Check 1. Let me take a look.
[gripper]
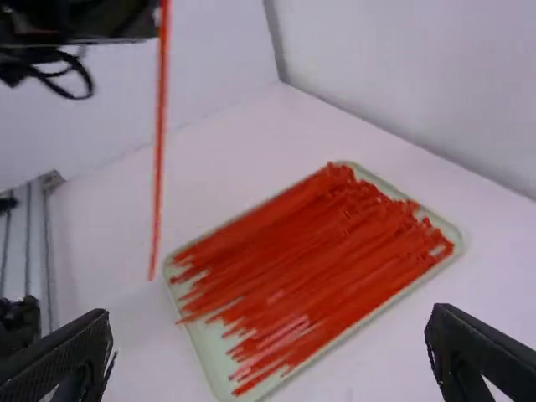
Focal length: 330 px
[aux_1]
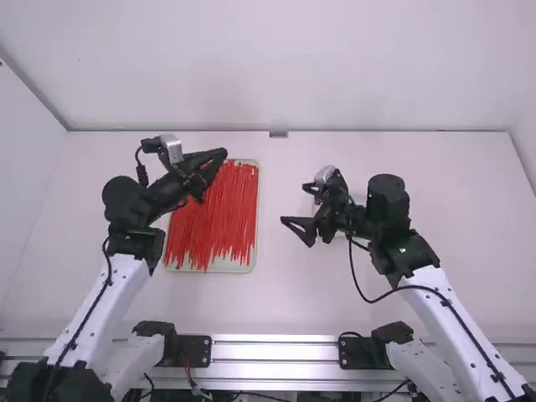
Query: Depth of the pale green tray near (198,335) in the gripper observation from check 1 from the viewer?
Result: 41.7 cm.
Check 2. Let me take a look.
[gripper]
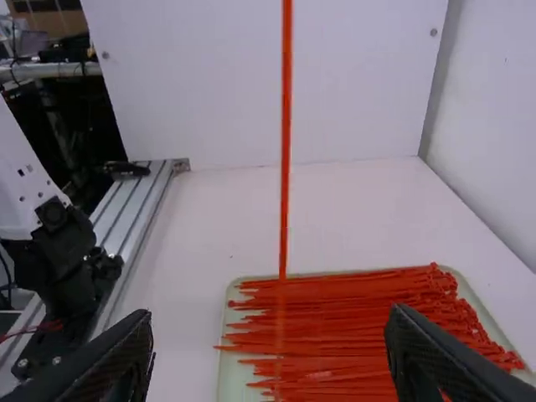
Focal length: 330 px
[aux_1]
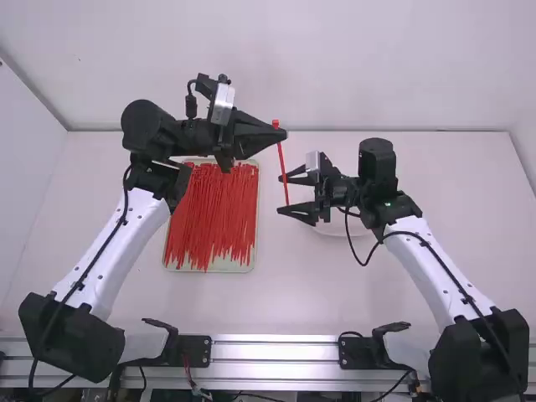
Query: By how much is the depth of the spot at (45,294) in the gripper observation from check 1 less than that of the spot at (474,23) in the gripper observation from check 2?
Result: 17.2 cm.
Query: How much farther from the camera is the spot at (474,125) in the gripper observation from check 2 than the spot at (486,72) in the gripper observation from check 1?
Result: 22.1 cm.
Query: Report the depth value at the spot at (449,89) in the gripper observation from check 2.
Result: 75.6 cm.
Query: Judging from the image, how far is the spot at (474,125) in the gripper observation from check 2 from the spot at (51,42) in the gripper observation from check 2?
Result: 200.1 cm.
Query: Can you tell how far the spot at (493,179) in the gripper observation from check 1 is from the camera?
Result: 53.0 cm.
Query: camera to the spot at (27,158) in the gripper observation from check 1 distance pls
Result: 70.3 cm.
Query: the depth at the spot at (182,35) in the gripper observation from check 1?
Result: 73.7 cm.
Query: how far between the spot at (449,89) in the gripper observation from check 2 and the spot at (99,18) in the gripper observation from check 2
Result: 78.6 cm.
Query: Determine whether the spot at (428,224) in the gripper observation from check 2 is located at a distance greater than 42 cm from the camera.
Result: Yes.
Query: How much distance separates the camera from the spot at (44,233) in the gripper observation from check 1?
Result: 59.9 cm.
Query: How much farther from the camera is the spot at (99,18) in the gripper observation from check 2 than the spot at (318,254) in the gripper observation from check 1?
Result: 21.2 cm.
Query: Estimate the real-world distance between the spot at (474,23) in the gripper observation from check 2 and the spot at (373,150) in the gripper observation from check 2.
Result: 33.7 cm.
